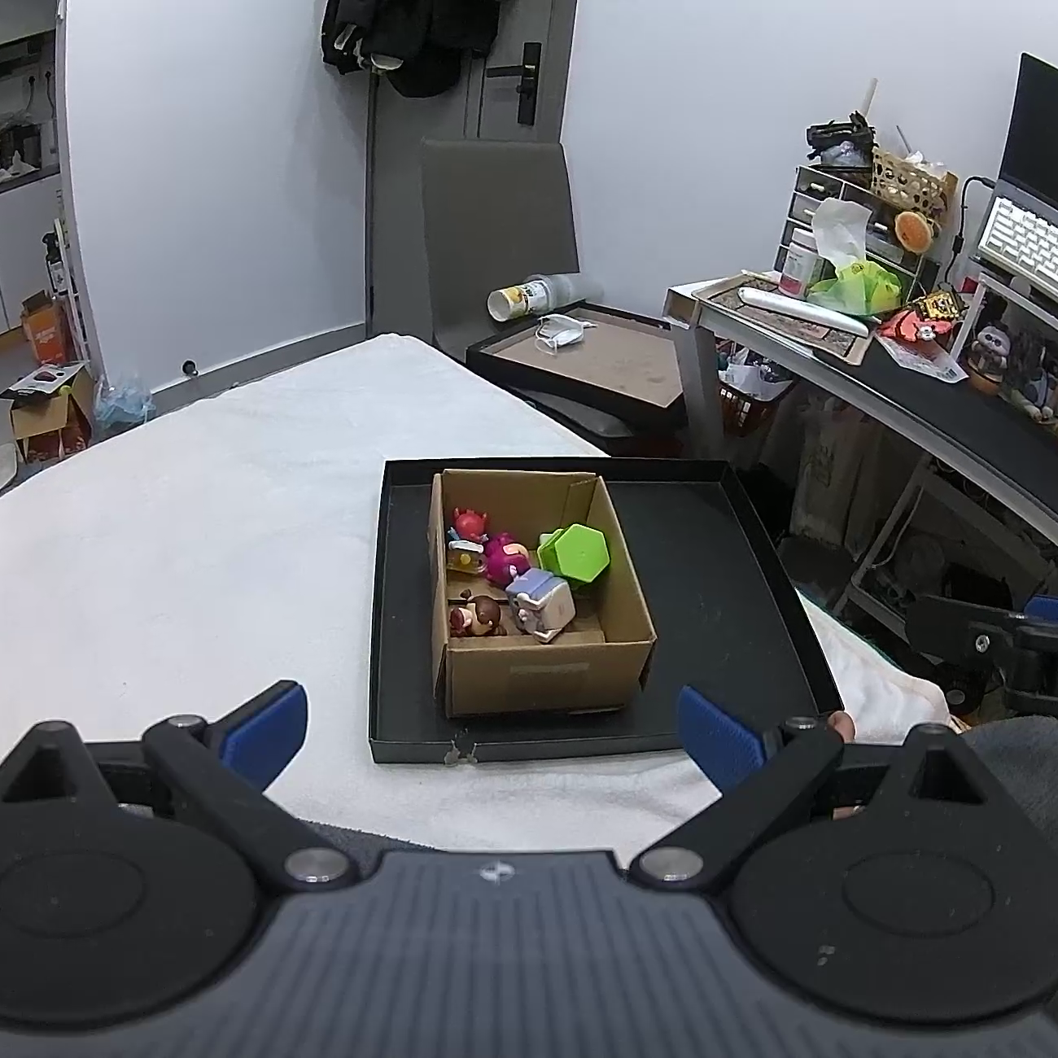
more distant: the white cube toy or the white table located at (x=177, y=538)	The white table
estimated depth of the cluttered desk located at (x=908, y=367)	21.9 in
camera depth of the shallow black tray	23.4 in
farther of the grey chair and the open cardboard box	The grey chair
